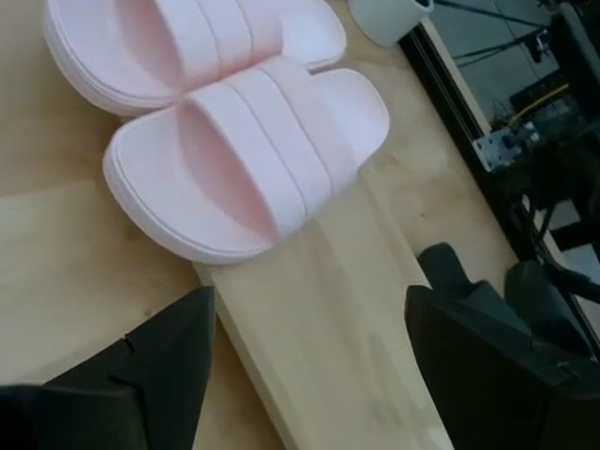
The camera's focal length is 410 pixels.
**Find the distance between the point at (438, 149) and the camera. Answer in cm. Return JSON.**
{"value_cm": 58.0}

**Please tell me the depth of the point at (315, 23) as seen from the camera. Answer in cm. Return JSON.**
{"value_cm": 33.7}

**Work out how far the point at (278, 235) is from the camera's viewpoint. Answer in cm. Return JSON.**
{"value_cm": 22.5}

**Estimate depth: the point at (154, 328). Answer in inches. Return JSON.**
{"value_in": 3.0}

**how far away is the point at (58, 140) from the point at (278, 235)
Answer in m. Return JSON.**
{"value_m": 0.149}

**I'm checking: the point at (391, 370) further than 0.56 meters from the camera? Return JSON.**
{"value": false}

